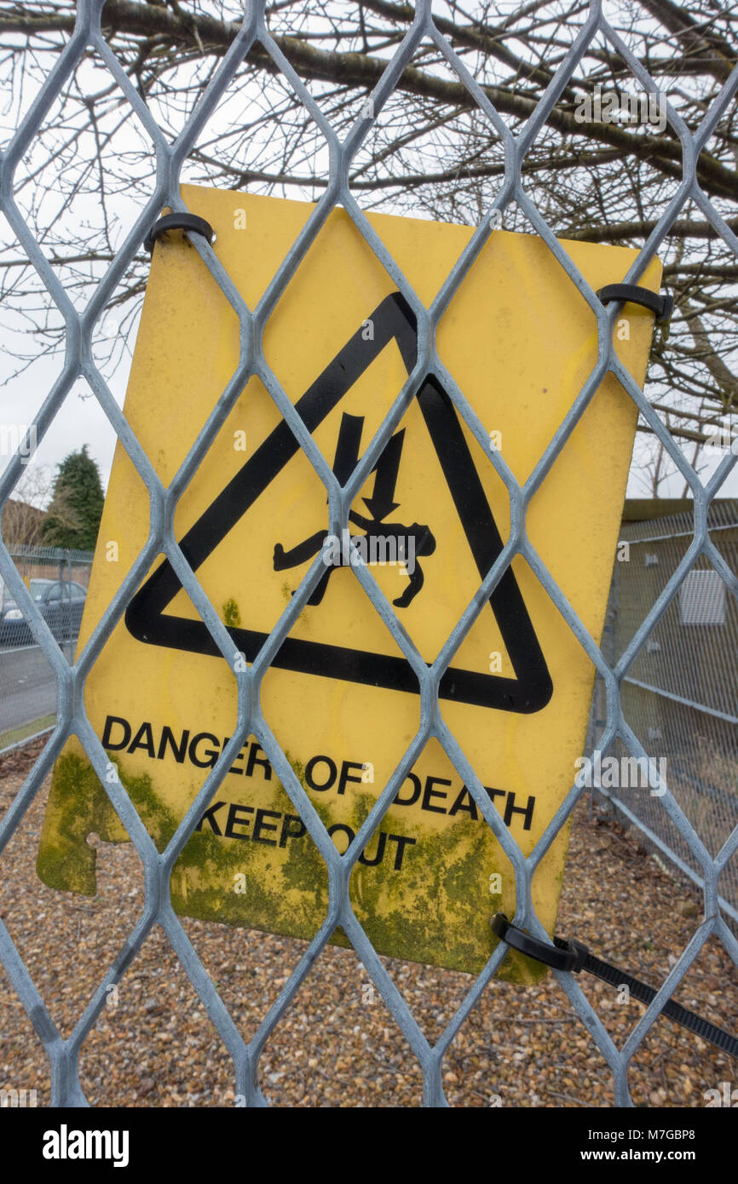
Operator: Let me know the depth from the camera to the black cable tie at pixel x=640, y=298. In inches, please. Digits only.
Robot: 10.8
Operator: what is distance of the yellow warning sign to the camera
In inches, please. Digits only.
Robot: 11.3
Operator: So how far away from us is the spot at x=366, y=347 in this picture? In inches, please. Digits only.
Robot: 11.5
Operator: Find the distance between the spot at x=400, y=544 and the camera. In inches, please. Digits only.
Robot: 11.2
